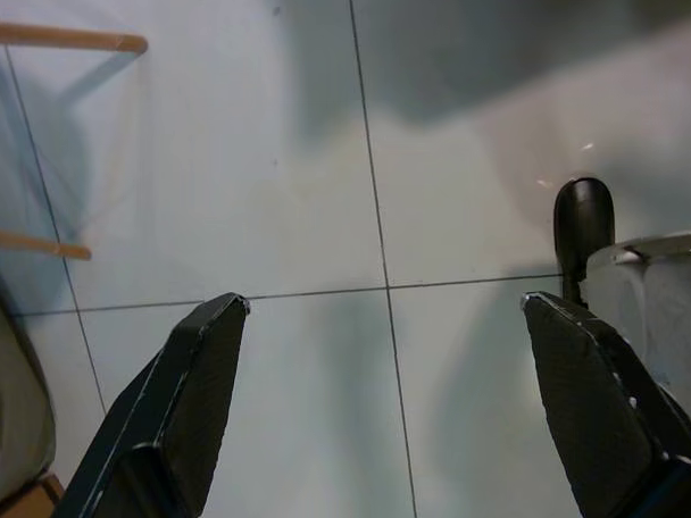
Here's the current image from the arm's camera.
Along the viewing direction, how far away is the surface at column 116, row 483?
=> Roughly 2.5 inches.
what's the real distance the surface at column 72, row 318 to the surface at column 149, row 406
=> Roughly 36.6 inches.
Please compute the straight-line distance between the surface at column 430, row 491 and the surface at column 344, row 261.
=> Roughly 15.9 inches.
In this picture, how far from the camera is the surface at column 149, row 406?
=> Roughly 2.8 inches.
